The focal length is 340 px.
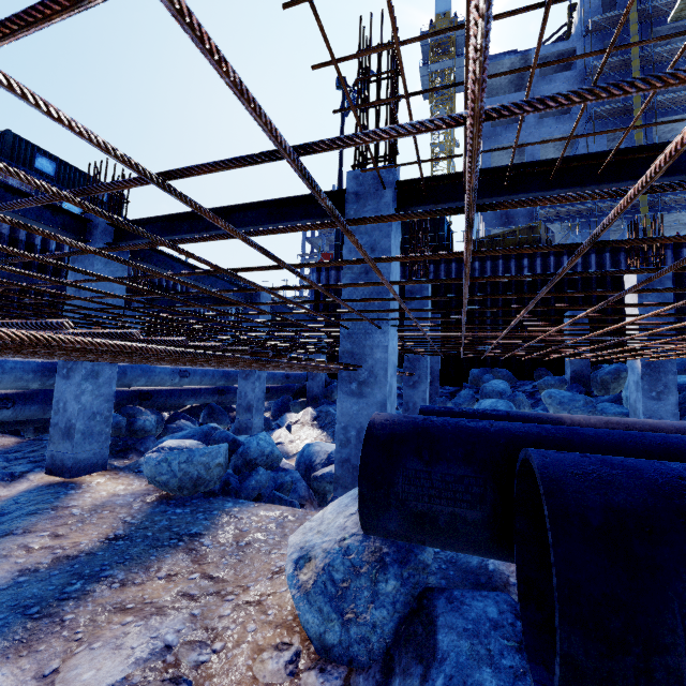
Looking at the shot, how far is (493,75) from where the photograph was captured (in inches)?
103

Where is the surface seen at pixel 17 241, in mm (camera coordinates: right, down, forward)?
(-12004, -3738, 12656)

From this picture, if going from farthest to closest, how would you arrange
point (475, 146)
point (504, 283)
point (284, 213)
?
point (504, 283), point (284, 213), point (475, 146)

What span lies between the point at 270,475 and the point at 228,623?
3713mm

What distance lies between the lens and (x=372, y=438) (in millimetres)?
1829

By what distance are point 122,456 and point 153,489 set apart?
4.12 meters

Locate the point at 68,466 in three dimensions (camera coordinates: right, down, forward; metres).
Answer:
(-4.36, 1.96, 5.44)

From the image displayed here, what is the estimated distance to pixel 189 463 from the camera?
481 cm

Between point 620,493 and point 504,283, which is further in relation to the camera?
point 504,283

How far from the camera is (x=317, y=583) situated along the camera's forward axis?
2172 millimetres

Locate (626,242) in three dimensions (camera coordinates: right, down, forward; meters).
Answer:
(1.20, -0.42, 1.45)

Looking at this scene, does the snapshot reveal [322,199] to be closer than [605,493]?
No

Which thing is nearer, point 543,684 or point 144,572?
point 543,684

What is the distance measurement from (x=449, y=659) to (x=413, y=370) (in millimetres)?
7231

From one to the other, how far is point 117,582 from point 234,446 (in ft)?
12.2

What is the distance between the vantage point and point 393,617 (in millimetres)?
1970

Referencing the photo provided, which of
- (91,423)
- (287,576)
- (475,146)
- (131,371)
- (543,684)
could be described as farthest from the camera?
(131,371)

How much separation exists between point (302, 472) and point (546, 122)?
37.1 meters

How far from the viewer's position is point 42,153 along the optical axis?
17.7 m

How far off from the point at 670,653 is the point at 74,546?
4.41 m

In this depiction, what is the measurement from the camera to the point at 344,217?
14.8 feet

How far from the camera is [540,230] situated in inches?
619

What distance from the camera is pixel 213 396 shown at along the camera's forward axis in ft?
40.4
